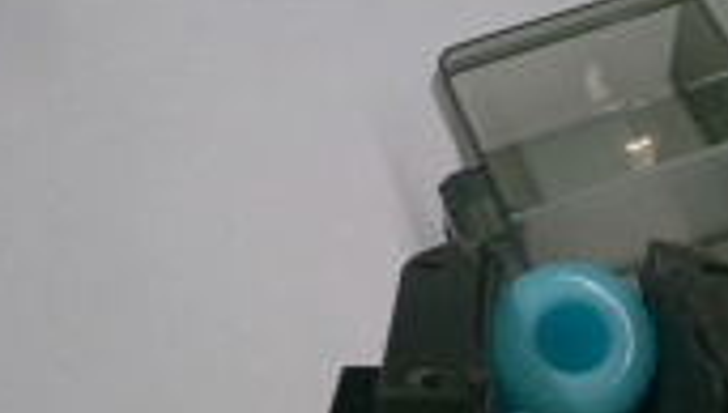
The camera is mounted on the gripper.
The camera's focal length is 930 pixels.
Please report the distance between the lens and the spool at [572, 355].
Depth: 8.5 cm.

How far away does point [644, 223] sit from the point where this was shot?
It's about 20.8 cm away.

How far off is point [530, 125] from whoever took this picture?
Estimated at 24.6 cm.

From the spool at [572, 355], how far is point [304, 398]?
Roughly 14.8 cm in a straight line.

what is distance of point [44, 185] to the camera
Around 27.4 cm.

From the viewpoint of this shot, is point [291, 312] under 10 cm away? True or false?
False.

